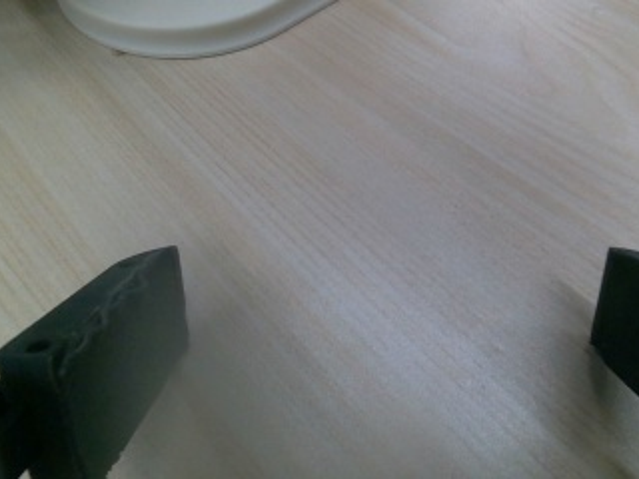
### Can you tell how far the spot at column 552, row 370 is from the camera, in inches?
That's 4in.

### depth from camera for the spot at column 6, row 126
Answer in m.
0.13m or so.

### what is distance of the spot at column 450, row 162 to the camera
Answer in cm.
12cm or so.

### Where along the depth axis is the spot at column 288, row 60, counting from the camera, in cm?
Roughly 14cm.

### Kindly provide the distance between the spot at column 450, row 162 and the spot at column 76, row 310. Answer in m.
About 0.09m apart.

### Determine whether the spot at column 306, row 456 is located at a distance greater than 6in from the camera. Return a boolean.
False

